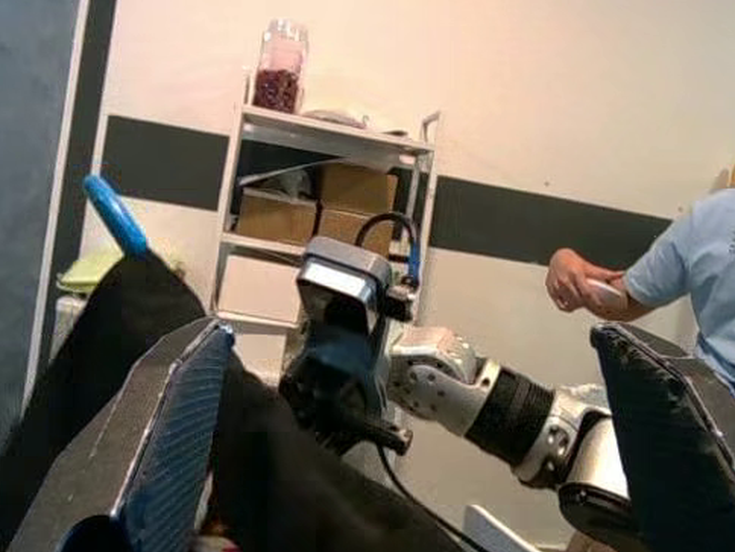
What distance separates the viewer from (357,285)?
1.117 feet

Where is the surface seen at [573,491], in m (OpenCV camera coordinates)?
(0.122, 0.128, 0.368)

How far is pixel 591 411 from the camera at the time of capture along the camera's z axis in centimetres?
38.4

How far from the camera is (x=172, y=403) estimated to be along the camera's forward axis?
0.082 meters

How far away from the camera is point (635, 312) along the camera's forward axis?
104.3cm

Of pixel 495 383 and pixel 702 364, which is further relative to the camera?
pixel 495 383

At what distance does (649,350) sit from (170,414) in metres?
0.070

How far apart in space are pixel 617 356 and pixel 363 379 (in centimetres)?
27.5

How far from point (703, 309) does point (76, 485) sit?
1099mm

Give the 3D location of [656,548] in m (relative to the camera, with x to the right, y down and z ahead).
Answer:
(0.041, 0.039, 0.088)

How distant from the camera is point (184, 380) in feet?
0.283

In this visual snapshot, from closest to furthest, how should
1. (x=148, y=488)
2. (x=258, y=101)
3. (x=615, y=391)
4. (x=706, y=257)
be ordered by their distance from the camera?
1. (x=148, y=488)
2. (x=615, y=391)
3. (x=706, y=257)
4. (x=258, y=101)

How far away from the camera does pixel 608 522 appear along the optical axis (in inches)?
14.25

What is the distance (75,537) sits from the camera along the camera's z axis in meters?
0.065

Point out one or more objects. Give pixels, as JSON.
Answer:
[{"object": "shelf", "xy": [319, 201]}]

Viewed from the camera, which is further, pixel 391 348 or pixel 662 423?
pixel 391 348

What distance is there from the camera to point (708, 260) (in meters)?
0.993

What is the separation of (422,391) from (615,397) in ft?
1.002
